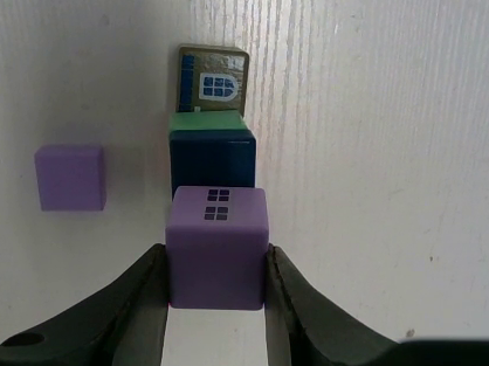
Query: A person stands across from the camera looking straight at it. To that person, is the loose purple cube near column 70, row 177 on the right or left side of the dark blue cube near column 211, row 161?
(A) left (B) right
Result: B
Query: If the camera were pointing due north, would the dark blue cube near column 211, row 161 be west or east of the loose purple cube near column 70, row 177?
(A) west (B) east
Result: B
